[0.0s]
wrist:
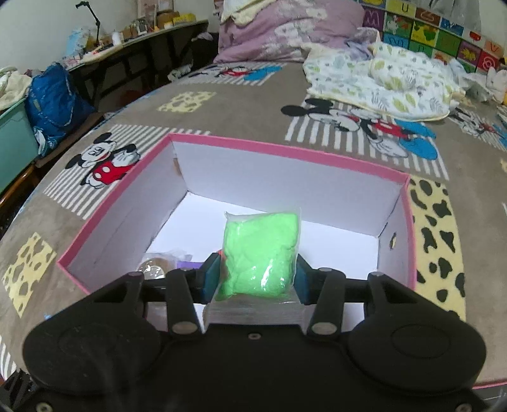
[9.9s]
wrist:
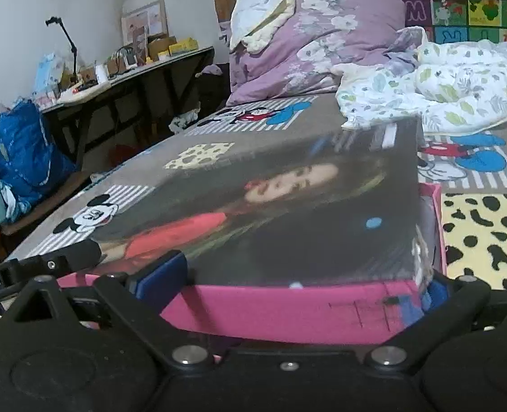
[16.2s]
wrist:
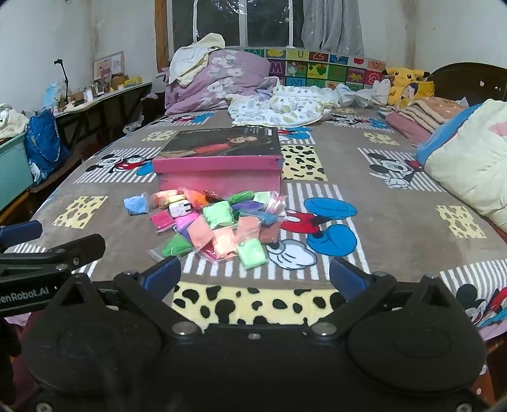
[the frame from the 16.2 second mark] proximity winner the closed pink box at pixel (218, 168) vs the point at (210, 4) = closed pink box at pixel (218, 168)
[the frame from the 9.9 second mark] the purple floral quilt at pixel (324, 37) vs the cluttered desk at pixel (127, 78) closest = purple floral quilt
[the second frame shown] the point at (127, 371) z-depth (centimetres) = 5.2
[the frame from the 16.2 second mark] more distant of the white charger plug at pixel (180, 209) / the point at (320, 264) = white charger plug at pixel (180, 209)
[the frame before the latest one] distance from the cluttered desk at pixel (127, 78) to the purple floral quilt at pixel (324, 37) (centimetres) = 84.3
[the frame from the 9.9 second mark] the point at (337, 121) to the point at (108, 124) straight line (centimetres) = 163.6
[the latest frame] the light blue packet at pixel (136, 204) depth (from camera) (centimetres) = 47.4
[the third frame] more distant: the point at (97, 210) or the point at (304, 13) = point at (304, 13)
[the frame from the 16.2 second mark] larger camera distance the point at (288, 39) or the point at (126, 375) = point at (288, 39)
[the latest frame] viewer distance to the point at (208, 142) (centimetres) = 54.5
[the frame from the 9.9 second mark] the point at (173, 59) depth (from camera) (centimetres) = 155.1
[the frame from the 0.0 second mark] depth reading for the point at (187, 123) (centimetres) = 51.9
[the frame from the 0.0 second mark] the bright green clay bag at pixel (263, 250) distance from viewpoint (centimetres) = 12.2
